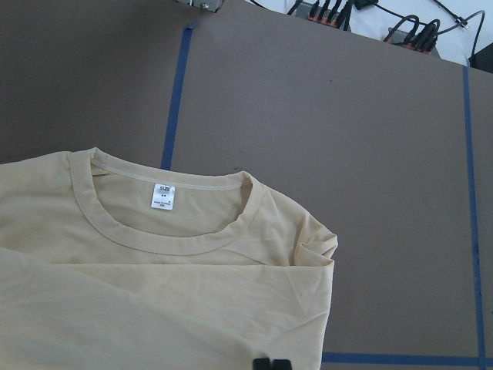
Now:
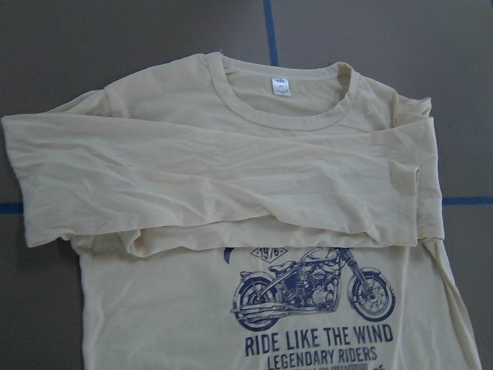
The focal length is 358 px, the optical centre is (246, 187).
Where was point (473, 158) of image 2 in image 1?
[386, 304]
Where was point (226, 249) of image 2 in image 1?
out of view
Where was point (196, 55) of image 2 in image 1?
[57, 153]
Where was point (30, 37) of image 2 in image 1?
out of view
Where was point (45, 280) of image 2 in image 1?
out of view
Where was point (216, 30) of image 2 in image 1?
[99, 118]
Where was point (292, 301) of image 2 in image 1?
out of view
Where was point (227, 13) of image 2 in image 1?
[119, 97]
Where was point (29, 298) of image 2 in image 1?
out of view
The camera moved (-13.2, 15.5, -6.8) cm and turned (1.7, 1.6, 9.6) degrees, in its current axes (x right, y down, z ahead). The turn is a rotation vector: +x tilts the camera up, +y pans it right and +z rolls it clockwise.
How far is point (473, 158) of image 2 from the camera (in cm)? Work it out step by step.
Match in image 1: (386, 304)
Lens distortion: small
With the camera's turn undone = (386, 304) rotated by (-1.7, -1.6, -9.6) degrees = (394, 290)
Shift in y = 290 - 158 = 132 px
Pixels from centre = 290 - 187 = 103 px
Depth = (focal length * move down - pixels from centre * move ahead) / shift = (358 * 15.5 - 103 * (-6.8)) / 132 = (5549 - (-700.4)) / 132 = 6249.4 / 132 = 47.3 cm
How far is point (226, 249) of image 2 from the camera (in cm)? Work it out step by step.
Match in image 1: out of view, so can't triangulate
Depth by eye ≈ 35.3 cm
